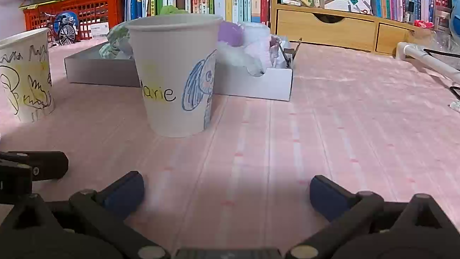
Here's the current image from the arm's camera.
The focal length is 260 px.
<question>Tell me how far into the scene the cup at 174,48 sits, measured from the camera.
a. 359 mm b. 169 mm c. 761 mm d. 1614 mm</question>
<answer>b</answer>
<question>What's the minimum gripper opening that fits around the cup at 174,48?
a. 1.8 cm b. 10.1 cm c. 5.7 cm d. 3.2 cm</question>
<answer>c</answer>
